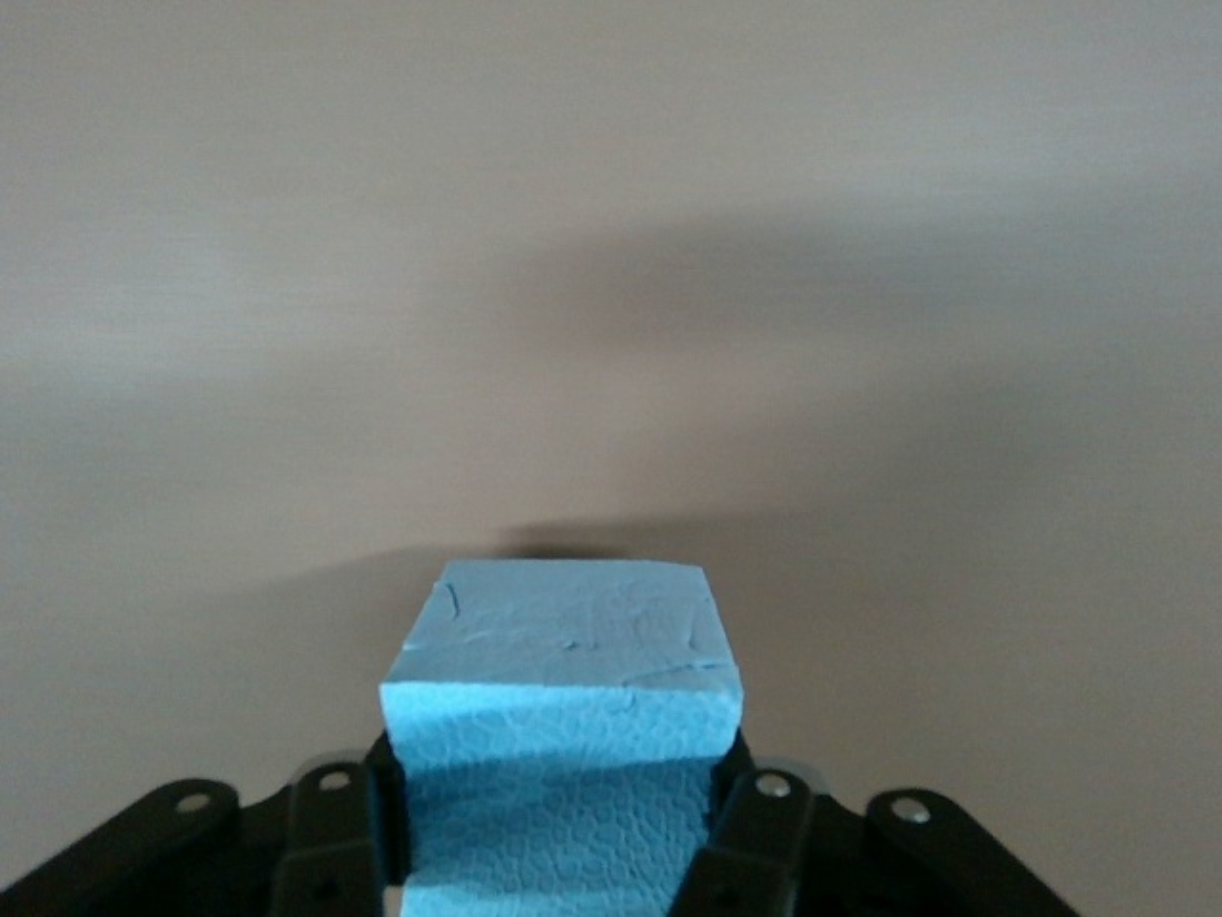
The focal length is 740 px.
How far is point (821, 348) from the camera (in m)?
0.180
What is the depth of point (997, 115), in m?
0.171
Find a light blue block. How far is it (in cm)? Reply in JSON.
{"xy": [562, 696], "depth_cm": 12.3}
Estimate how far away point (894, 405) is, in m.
0.184
